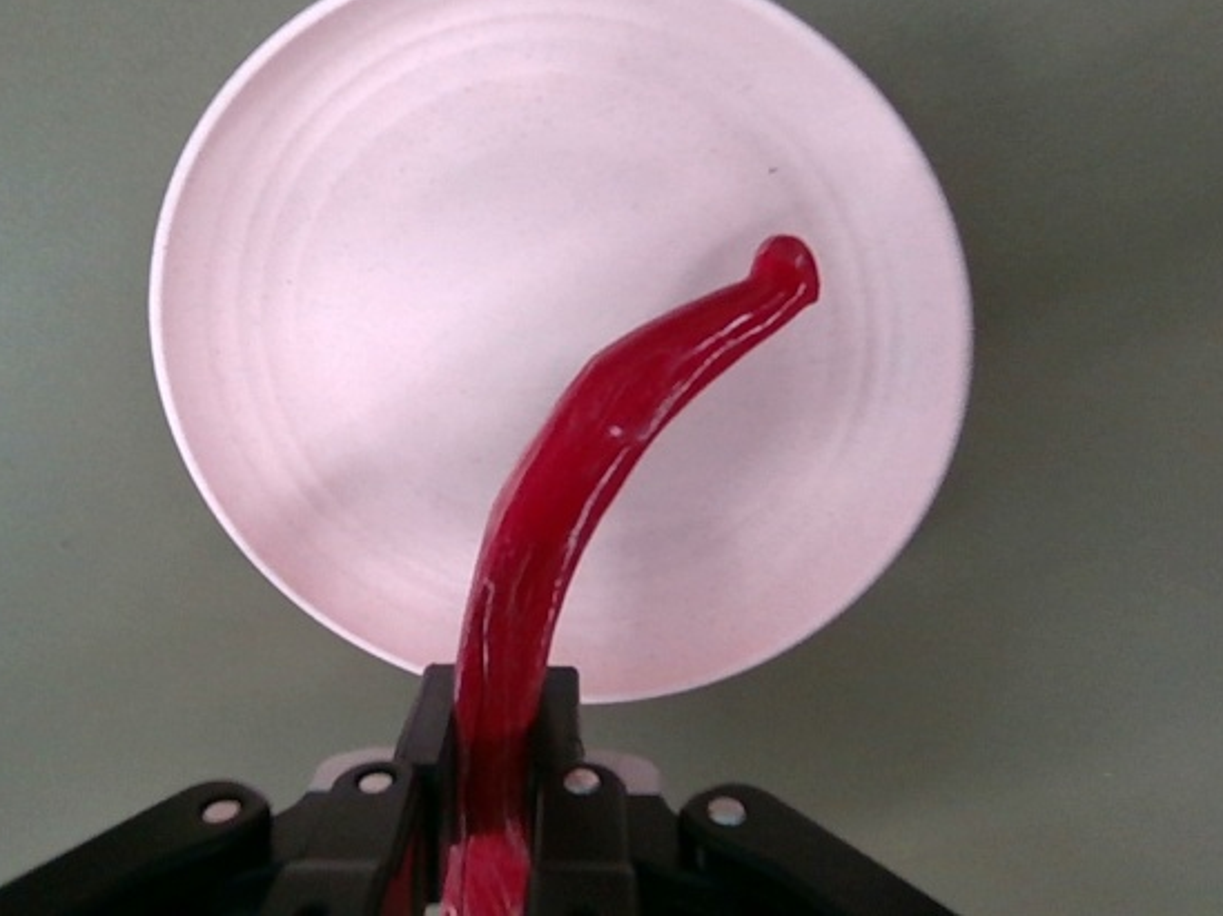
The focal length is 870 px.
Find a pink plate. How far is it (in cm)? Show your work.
Position in the image: (509, 148)
Opposite edges: (157, 246), (965, 384)
Apparent size = √((965 − 157)² + (384 − 246)²) = 820 px
Actual size ≈ 19.1 cm
Distance = focal length × actual size / apparent size = 870 × 19.1 / 820 = 20.3 cm
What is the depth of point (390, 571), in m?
0.248
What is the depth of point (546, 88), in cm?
19.6
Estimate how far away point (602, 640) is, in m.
0.249
